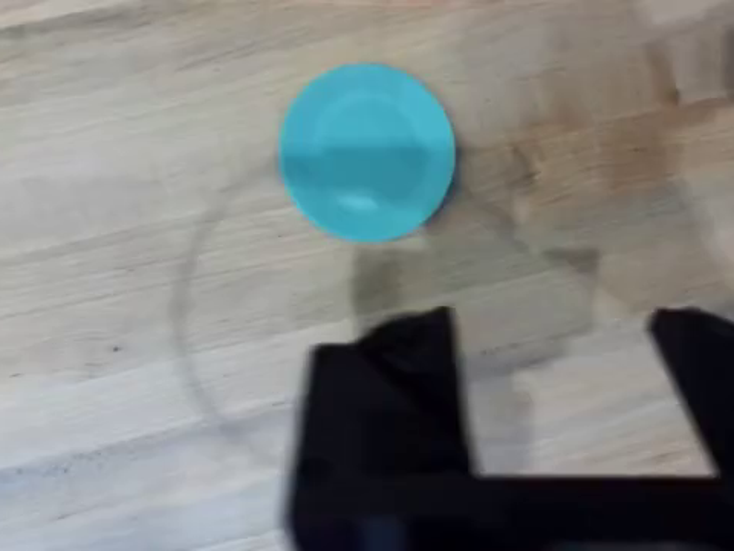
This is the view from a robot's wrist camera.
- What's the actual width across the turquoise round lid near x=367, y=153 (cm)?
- 12 centimetres
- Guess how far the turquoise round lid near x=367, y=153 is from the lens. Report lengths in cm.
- 37 centimetres
